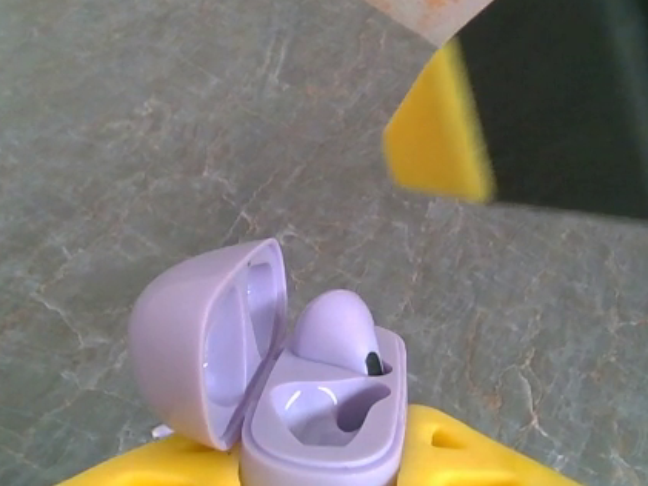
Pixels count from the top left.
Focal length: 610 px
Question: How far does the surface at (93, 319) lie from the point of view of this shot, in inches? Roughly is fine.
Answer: 13 in

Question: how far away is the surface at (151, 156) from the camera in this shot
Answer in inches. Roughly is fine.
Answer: 17 in

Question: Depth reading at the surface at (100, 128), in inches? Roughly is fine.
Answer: 17 in

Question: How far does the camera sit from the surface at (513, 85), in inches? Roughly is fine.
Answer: 5 in

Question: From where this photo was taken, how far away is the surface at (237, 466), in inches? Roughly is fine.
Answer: 3 in

